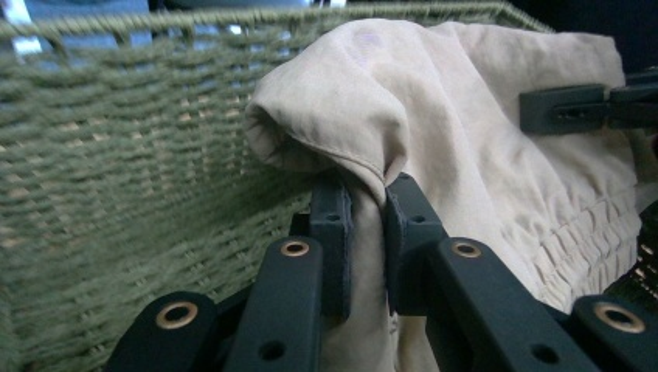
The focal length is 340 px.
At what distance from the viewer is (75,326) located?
0.530 ft

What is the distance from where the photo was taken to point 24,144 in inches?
5.56

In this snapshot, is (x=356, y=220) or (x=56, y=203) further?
(x=56, y=203)

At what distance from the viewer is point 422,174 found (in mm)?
129

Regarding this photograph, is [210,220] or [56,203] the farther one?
[210,220]

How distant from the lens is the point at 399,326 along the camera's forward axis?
3.77 inches

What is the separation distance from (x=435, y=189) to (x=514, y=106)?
115 mm

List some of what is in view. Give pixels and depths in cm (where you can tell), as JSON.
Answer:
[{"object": "basket wall", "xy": [115, 179], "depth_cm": 17.9}, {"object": "beige garment", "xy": [464, 140]}]

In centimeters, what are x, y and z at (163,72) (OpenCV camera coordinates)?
(-7.6, -5.3, 15.4)

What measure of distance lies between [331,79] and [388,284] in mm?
63

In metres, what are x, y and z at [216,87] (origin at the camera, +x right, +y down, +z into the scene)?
(-0.059, -0.052, 0.177)

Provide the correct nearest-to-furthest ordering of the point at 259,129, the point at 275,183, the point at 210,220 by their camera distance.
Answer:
1. the point at 259,129
2. the point at 210,220
3. the point at 275,183

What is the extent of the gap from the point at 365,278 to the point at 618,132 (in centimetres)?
19.4

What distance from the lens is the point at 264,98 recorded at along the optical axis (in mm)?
102

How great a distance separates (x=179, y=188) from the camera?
213mm

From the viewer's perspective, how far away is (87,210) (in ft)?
0.598

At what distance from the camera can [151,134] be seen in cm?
17.3

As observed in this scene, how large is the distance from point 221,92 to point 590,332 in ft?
0.582
